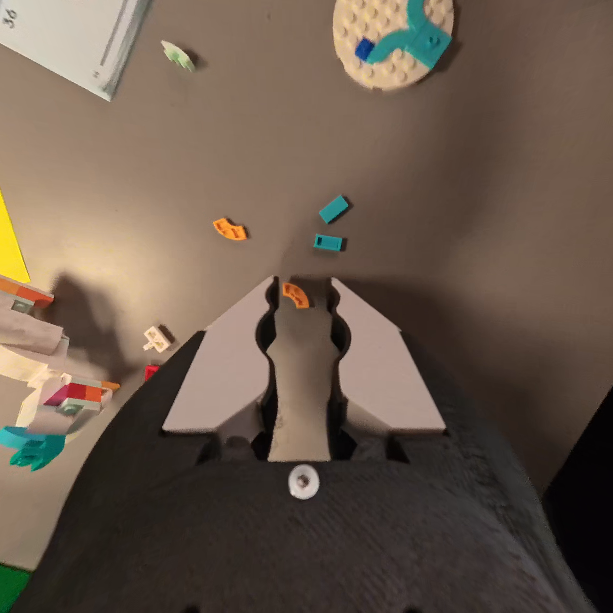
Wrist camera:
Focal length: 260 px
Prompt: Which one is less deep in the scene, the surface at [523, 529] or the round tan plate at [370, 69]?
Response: Between the surface at [523, 529] and the round tan plate at [370, 69], the one more in the foreground is the surface at [523, 529].

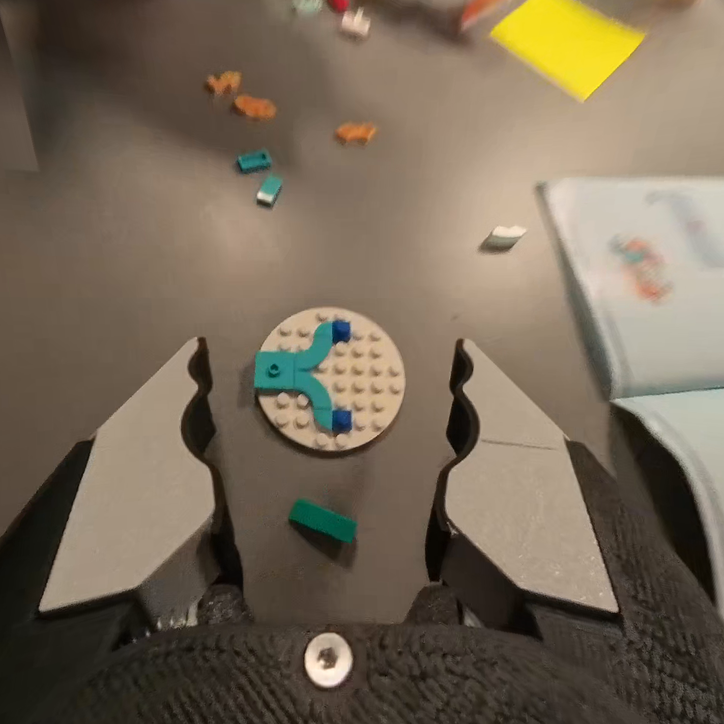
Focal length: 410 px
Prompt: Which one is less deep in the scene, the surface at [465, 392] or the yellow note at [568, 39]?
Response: Between the surface at [465, 392] and the yellow note at [568, 39], the one more in the foreground is the surface at [465, 392].

